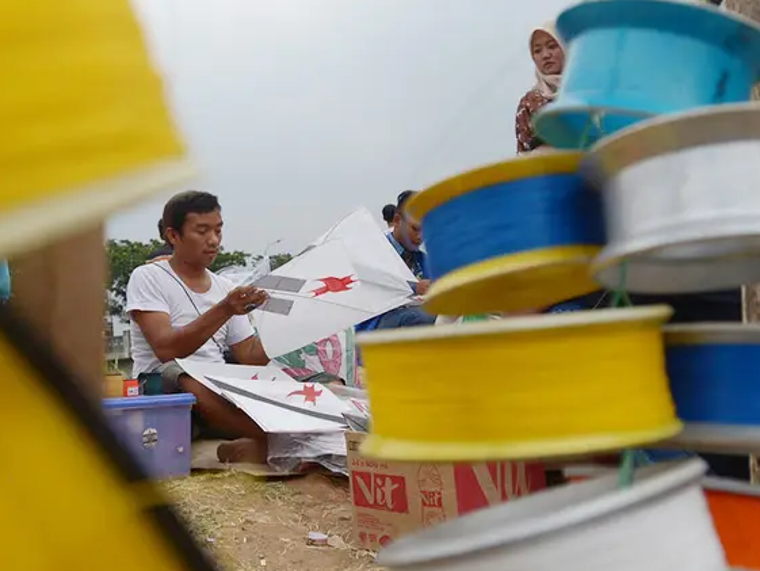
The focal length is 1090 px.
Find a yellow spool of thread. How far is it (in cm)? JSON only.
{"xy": [519, 387], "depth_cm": 48.2}
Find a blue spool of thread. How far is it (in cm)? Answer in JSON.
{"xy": [650, 64], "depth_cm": 52.1}
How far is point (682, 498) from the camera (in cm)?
46.8
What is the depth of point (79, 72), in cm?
30.0
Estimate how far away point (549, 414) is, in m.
0.478
